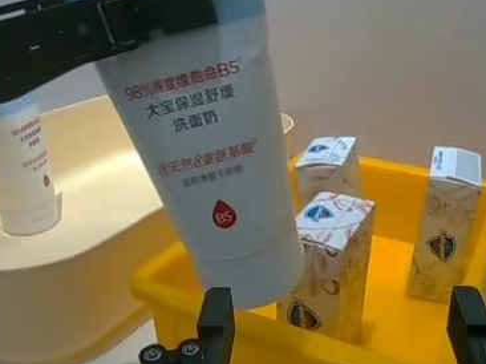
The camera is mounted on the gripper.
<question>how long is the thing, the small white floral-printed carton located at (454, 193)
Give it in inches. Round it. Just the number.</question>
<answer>4</answer>
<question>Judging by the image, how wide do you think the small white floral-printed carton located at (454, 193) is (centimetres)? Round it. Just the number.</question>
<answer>3</answer>
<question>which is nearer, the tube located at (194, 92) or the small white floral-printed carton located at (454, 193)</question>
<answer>tube</answer>
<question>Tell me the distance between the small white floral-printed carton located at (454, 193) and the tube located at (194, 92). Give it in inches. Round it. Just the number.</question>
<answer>8</answer>
